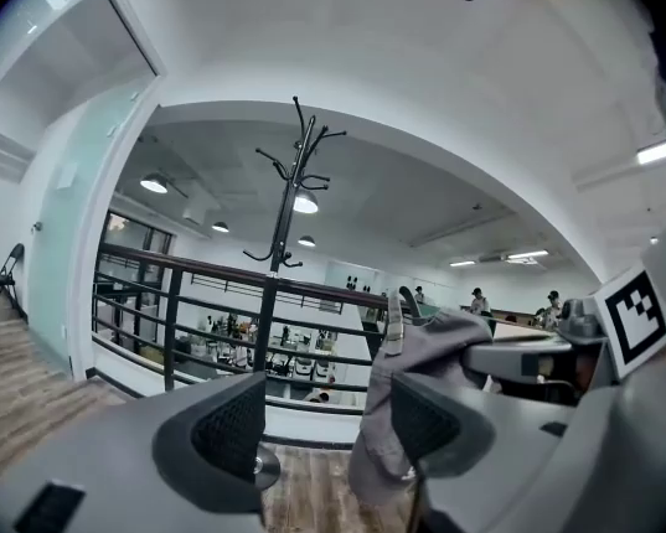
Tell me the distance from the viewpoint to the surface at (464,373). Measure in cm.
14.5 centimetres
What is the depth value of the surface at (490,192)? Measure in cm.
145.0 centimetres
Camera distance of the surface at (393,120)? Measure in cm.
113.4 centimetres
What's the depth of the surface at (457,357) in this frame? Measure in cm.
15.6 centimetres
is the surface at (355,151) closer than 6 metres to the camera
Yes
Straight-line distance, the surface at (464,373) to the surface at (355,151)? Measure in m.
3.413 metres
